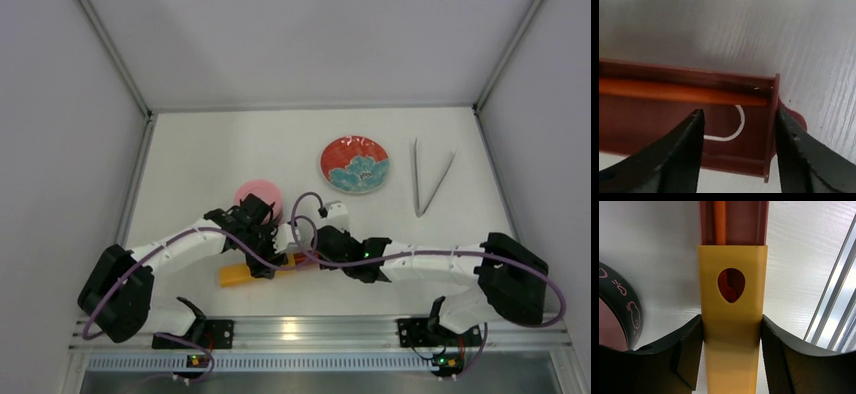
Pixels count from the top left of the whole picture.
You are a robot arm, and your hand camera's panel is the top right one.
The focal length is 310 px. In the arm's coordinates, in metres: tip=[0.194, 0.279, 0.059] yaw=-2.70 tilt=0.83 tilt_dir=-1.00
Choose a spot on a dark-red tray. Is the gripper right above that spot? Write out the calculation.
Dark-red tray: pixel (651, 126)
Where the gripper would land: (740, 112)
Gap right in the image ≈ -0.045 m
Gap up in the image ≈ -0.009 m
Image right, in the arm's axes = (cos(yaw), sin(yaw)) = (cos(-2.70), sin(-2.70)) = (-0.904, -0.427)
Image up, in the arm's axes = (-sin(yaw), cos(yaw)) = (0.427, -0.904)
Move = gap right × image right + gap up × image up = -0.045 × (-0.904, -0.427) + (-0.009) × (0.427, -0.904) = (0.037, 0.027) m
Goal = tip + move = (0.194, 0.279) + (0.037, 0.027) = (0.231, 0.306) m
Length of the move = √(0.037² + 0.027²) = 0.046 m
Lined up (within 0.02 m)? 0.046 ≥ 0.02, so no
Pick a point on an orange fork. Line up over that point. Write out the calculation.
Orange fork: pixel (651, 87)
Where the gripper would land: (740, 112)
Gap right in the image ≈ -0.043 m
Gap up in the image ≈ 0.012 m
Image right, in the arm's axes = (cos(yaw), sin(yaw)) = (cos(-2.70), sin(-2.70)) = (-0.904, -0.427)
Image up, in the arm's axes = (-sin(yaw), cos(yaw)) = (0.427, -0.904)
Move = gap right × image right + gap up × image up = -0.043 × (-0.904, -0.427) + 0.012 × (0.427, -0.904) = (0.044, 0.008) m
Goal = tip + move = (0.194, 0.279) + (0.044, 0.008) = (0.238, 0.287) m
Length of the move = √(0.044² + 0.008²) = 0.045 m
Lined up before the move (within 0.02 m)? 0.045 ≥ 0.02, so no
